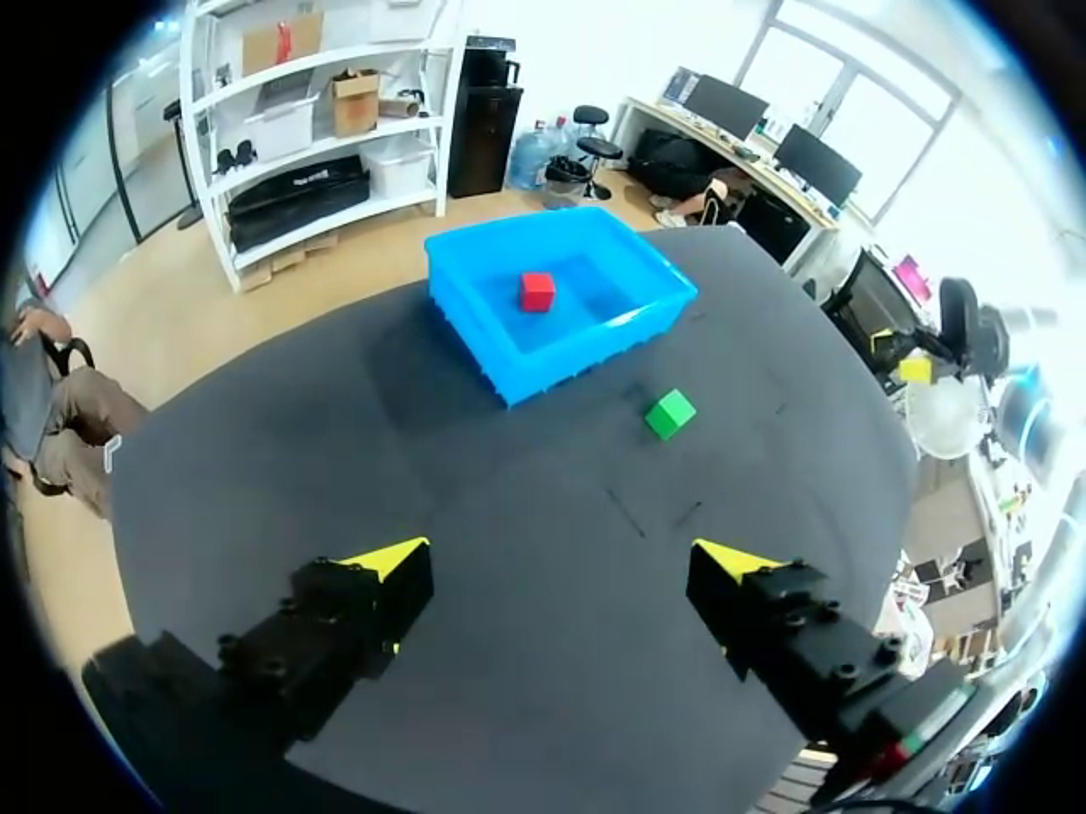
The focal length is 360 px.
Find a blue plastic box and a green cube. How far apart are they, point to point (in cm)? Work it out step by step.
Blue plastic box: pixel (620, 295), depth ≈ 40.5 cm
Green cube: pixel (672, 411), depth ≈ 30.4 cm
Gap in the image plane ≈ 14.1 cm
Depth gap = 40.5 − 30.4 = 10.1 cm
Distance = √(gap in the image plane² + depth gap²) = √(14.1² + 10.1²) = 17.3 cm
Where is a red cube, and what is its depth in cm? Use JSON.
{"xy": [537, 287], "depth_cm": 33.2}
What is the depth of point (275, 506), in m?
0.203
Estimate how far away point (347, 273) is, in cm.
124.5
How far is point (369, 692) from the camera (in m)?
0.159
